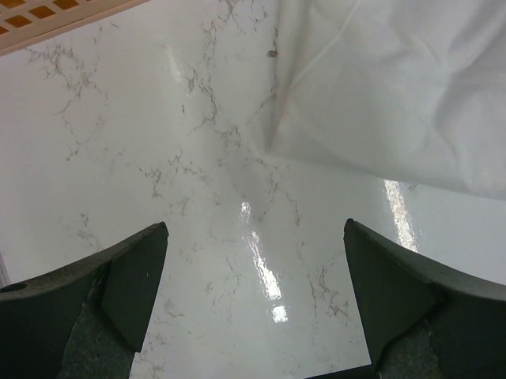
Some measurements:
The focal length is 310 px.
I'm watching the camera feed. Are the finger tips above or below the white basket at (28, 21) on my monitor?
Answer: Below.
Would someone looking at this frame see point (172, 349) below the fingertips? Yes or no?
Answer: Yes.
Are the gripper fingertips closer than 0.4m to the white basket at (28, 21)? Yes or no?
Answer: Yes.
